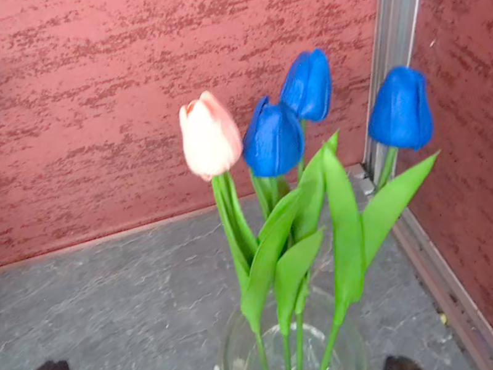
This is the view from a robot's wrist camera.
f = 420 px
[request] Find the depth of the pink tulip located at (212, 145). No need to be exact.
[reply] It's roughly 23 cm from the lens.
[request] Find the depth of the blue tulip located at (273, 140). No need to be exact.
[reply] It's roughly 24 cm from the lens.
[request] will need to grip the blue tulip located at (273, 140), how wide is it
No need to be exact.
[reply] Approximately 4 cm.
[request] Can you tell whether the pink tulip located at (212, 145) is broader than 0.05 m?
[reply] no
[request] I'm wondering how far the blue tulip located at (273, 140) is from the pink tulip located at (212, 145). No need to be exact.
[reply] roughly 4 cm
